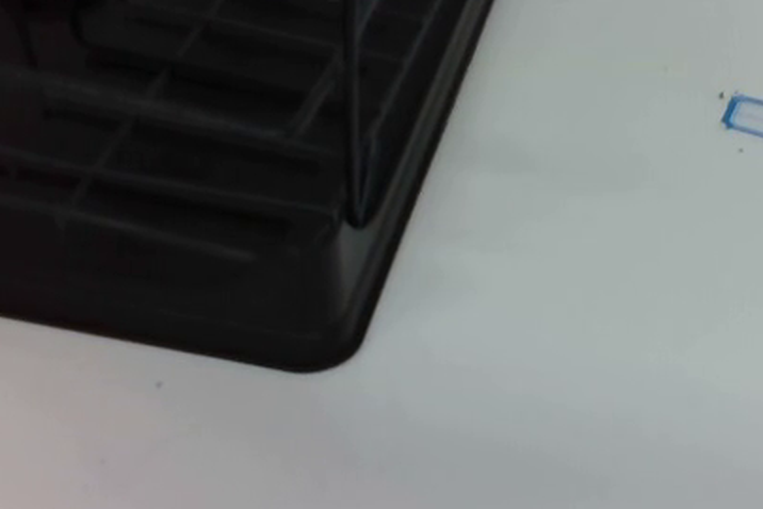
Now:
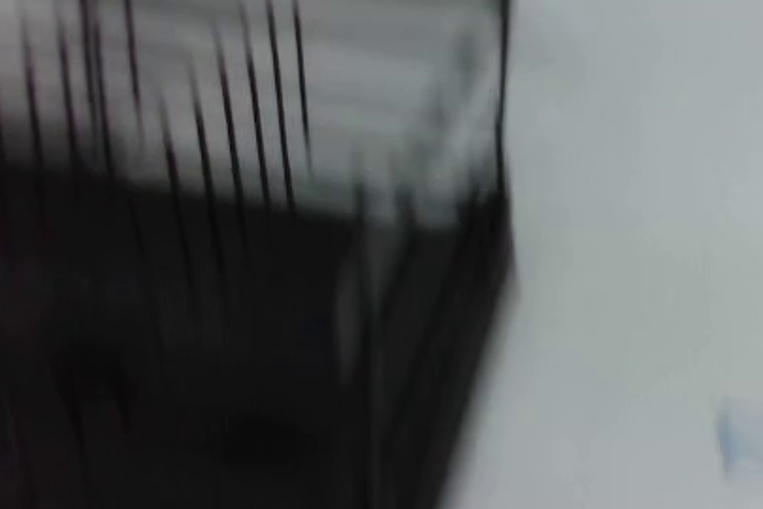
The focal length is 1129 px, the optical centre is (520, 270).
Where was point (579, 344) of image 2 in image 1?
[580, 11]
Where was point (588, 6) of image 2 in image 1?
out of view
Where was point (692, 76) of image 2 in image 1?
out of view
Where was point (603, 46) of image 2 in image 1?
out of view
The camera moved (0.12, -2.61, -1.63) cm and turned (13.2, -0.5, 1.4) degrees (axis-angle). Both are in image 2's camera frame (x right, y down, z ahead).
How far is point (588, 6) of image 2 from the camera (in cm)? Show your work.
Same point in image 1: out of view, so can't triangulate
Depth: about 50.6 cm
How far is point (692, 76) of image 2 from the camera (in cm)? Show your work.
Same point in image 1: out of view, so can't triangulate
Depth: about 50.8 cm
